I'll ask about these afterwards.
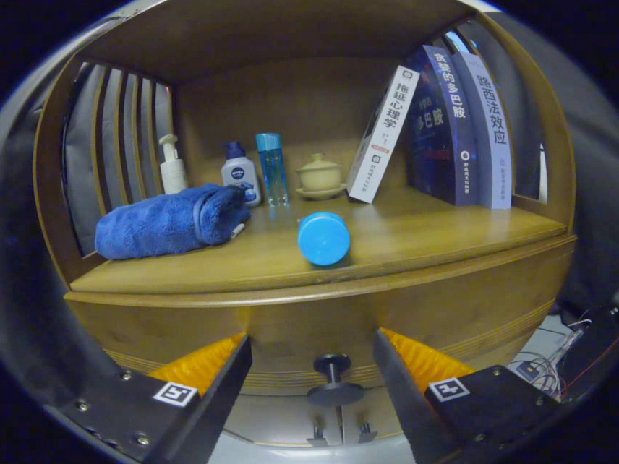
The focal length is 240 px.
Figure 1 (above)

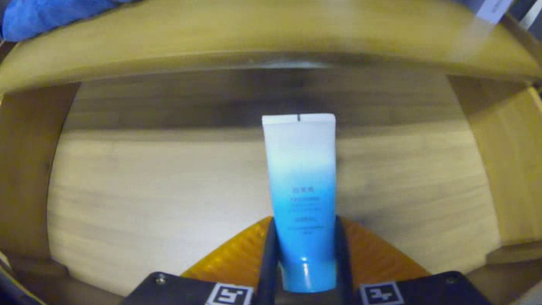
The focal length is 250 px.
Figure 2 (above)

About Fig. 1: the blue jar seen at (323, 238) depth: 13.2 centimeters
